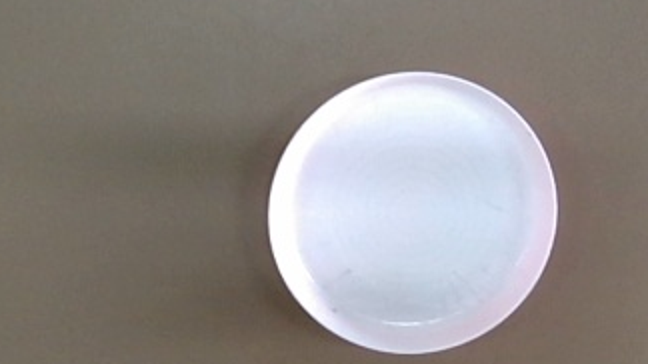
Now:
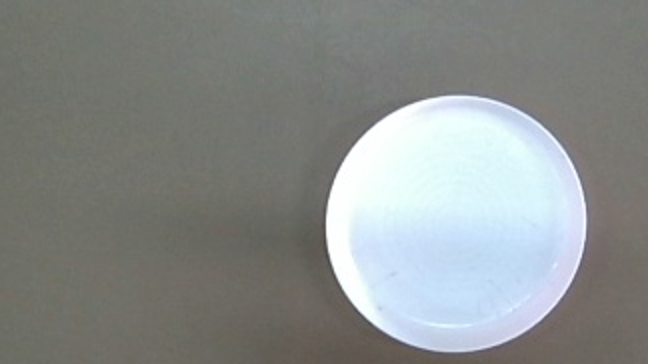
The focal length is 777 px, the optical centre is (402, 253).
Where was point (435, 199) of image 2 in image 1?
[388, 186]
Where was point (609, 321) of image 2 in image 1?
[582, 305]
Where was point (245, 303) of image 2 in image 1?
[184, 312]
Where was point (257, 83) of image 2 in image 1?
[177, 66]
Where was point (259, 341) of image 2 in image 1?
[203, 352]
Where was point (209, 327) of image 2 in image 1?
[145, 340]
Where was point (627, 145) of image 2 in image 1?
[596, 115]
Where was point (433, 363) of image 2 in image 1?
out of view
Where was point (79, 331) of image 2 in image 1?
out of view
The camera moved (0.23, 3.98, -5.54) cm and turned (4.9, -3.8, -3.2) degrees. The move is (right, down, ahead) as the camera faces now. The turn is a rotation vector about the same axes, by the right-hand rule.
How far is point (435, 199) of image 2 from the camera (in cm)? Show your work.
Match in image 1: (388, 186)
Lens distortion: small
Corrected for the turn = (388, 186) rotated by (-4.9, 3.8, 3.2) degrees = (441, 253)
Shift in y = 253 - 199 = 54 px
Pixels from centre = 253 - 253 = 0 px
Depth = (focal length × move down - pixels from centre × move ahead) / shift = (777 × 3.98 - 0 × (-5.54)) / 54 = (3092.46 - 0) / 54 = 3092.46 / 54 = 57.3 cm
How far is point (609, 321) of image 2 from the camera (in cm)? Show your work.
Match in image 1: (582, 305)
Lens distortion: small
Corrected for the turn = (582, 305) rotated by (-4.9, 3.8, 3.2) degrees = (634, 386)
Shift in y = 386 - 321 = 65 px
Pixels from centre = 386 - 253 = 133 px
Depth = (focal length × move down - pixels from centre × move ahead) / shift = (777 × 3.98 - 133 × (-5.54)) / 65 = (3092.46 - (-736.82)) / 65 = 3829.28 / 65 = 58.9 cm
